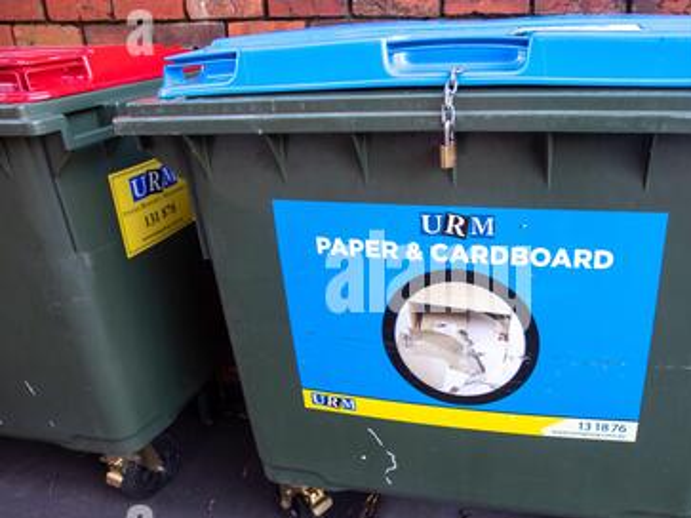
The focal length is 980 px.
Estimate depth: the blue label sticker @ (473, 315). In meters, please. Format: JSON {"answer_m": 2.006}
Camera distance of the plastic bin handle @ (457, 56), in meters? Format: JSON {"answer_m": 1.858}
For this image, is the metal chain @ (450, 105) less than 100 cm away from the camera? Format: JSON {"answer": false}
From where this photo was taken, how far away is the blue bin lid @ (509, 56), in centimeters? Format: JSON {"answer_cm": 183.8}
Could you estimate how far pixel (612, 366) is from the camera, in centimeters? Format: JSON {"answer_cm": 198.5}
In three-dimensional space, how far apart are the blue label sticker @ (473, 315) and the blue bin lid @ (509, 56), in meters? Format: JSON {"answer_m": 0.517}
